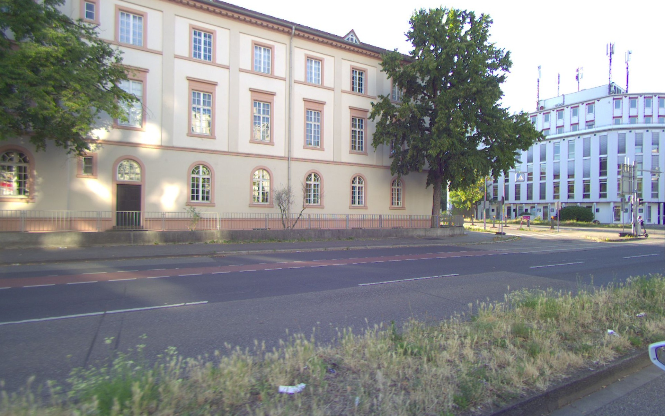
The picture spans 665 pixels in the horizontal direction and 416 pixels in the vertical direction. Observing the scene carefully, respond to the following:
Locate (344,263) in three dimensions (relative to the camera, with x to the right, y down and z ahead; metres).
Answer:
(0.28, 1.50, 10.01)

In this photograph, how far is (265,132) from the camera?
21.8 m

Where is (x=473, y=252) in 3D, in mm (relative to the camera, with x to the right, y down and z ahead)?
(5434, 1587, 13353)

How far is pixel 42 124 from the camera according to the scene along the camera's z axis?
1335 centimetres

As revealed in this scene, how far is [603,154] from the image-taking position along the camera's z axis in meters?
58.5

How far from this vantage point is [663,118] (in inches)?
2288

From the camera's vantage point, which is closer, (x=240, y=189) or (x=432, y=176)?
(x=240, y=189)

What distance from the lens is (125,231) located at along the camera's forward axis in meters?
14.2

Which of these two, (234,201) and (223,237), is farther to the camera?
(234,201)

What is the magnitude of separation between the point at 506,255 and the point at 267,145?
48.8ft

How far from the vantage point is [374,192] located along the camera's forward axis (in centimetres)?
2533

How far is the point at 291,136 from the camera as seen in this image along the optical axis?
73.1ft

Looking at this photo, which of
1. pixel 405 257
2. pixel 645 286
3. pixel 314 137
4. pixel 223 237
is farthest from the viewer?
pixel 314 137

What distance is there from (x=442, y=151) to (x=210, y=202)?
1449cm

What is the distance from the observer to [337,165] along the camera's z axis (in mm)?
23787

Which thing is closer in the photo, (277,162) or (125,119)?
(125,119)

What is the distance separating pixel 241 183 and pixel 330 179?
6119 mm

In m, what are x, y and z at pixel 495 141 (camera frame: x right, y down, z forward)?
(11.12, -4.62, 23.67)

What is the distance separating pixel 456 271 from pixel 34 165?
1863 centimetres

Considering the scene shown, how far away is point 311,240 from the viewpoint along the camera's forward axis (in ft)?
55.2

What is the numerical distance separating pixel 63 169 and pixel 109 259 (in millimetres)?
8430

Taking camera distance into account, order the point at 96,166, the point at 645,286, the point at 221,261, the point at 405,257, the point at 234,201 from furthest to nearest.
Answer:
1. the point at 234,201
2. the point at 96,166
3. the point at 405,257
4. the point at 221,261
5. the point at 645,286

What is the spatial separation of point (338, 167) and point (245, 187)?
6669mm
